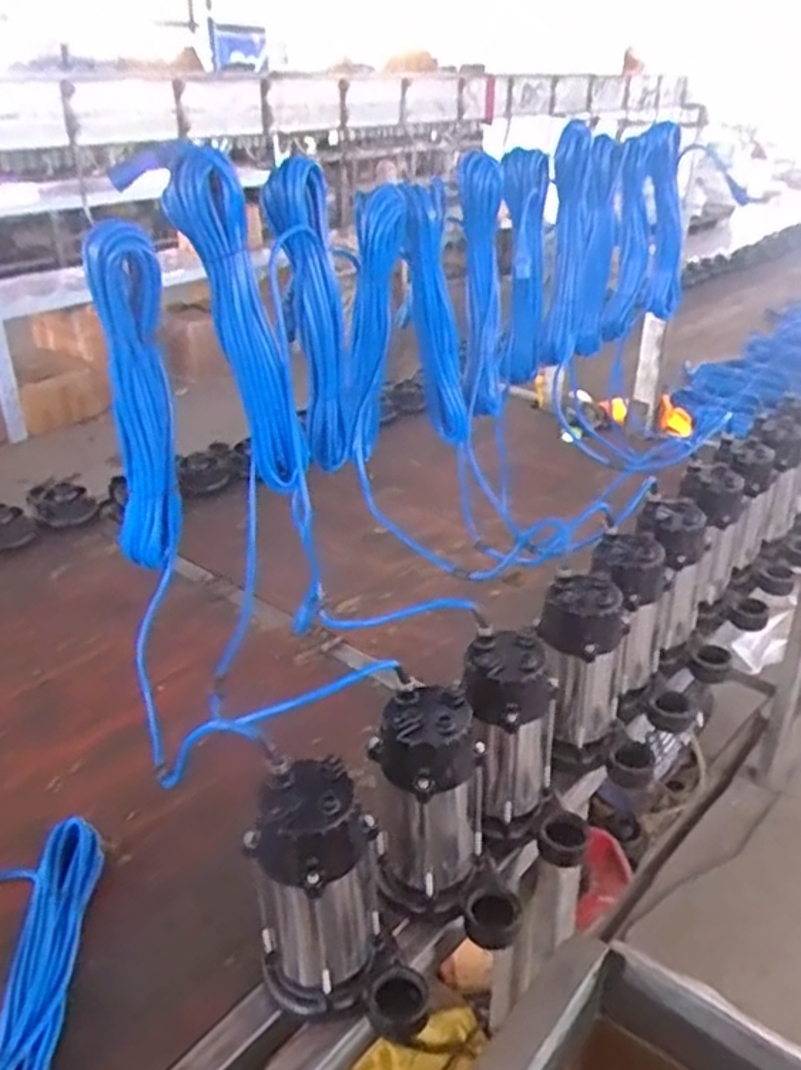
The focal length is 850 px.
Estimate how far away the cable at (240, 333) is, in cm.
92.4
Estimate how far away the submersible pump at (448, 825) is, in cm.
83.2
